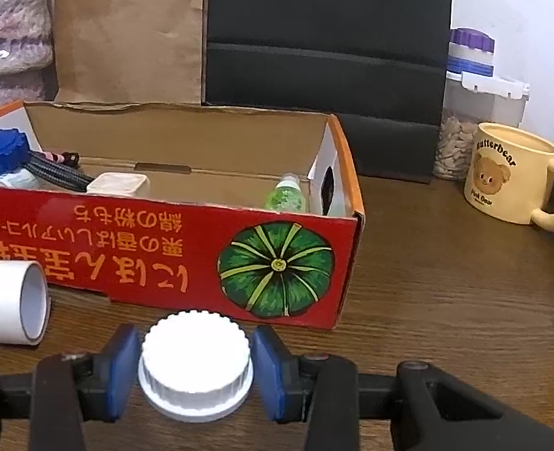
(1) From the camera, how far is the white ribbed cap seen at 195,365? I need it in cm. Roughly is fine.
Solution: roughly 13 cm
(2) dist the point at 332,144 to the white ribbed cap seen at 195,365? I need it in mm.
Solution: roughly 270 mm
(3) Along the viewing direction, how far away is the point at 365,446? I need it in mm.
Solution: roughly 181 mm
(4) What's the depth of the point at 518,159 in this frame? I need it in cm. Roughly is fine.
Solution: roughly 39 cm
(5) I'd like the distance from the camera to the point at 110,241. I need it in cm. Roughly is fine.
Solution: roughly 23 cm
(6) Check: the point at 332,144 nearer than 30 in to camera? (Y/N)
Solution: Y
